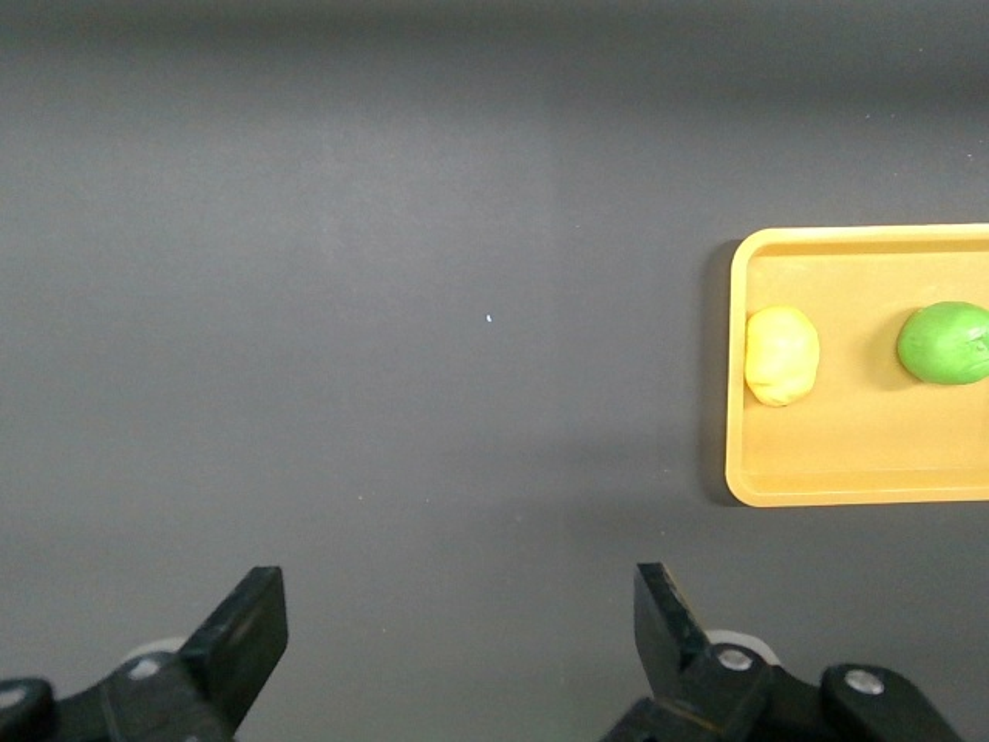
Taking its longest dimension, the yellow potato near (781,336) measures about 9.0cm.
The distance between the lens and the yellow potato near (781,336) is 53.1cm.
